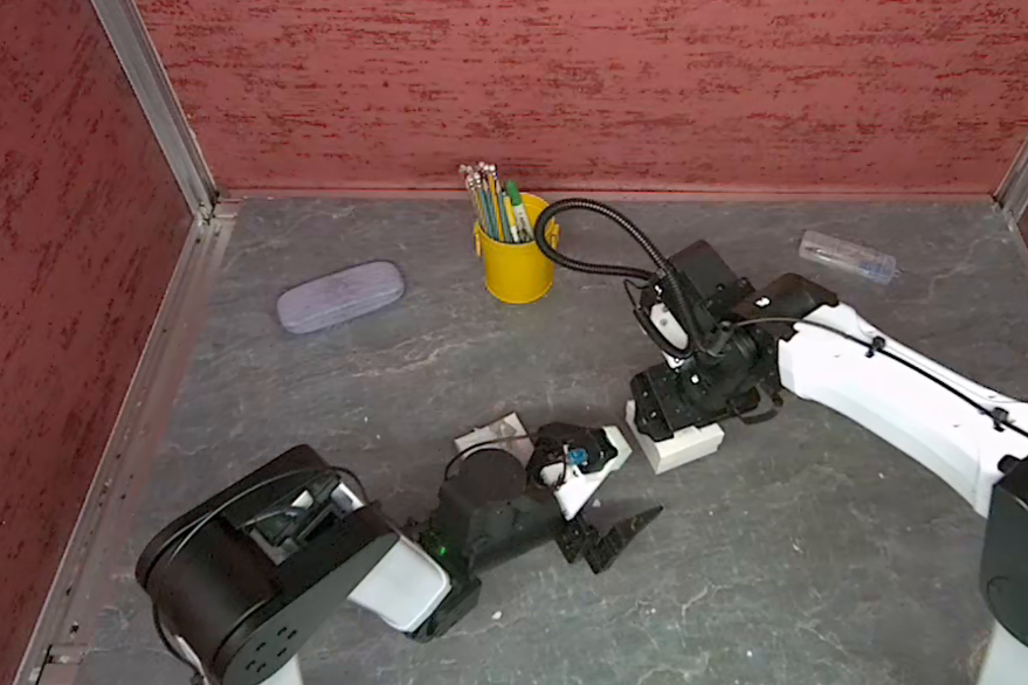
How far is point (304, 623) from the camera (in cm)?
49.5
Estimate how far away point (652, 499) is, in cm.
94.2
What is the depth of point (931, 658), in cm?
84.0
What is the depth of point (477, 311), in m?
1.11
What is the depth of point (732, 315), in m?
0.64
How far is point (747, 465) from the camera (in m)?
0.97
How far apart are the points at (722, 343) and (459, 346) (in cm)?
51.4
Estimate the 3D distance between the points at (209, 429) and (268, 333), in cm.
14.3
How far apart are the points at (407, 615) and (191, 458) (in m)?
0.43
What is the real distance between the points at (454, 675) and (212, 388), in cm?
46.1
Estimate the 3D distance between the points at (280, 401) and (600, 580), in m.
0.44
